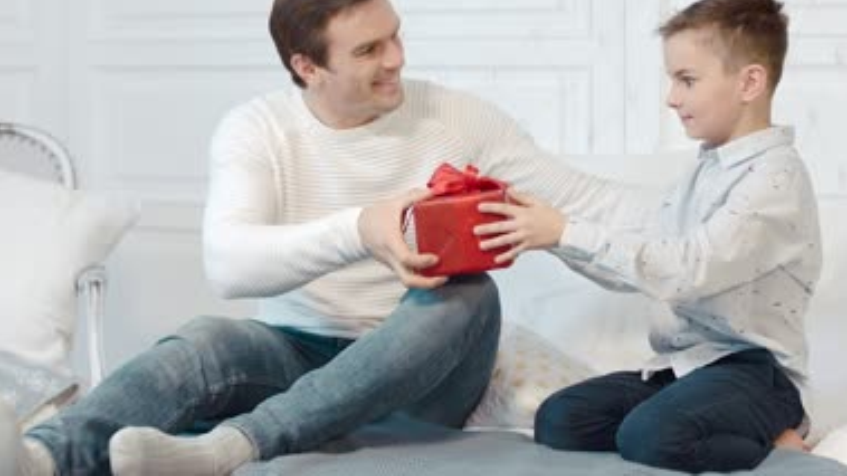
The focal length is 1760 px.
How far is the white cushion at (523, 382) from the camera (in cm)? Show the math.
Edge pixels: (518, 324), (480, 429)
Physical size ≈ 16.1 cm
Size in the image = √((518 − 480)² + (429 − 324)²) = 112 px
Distance = focal length × physical size / size in the image = 1760 × 16.1 / 112 = 253.0 cm
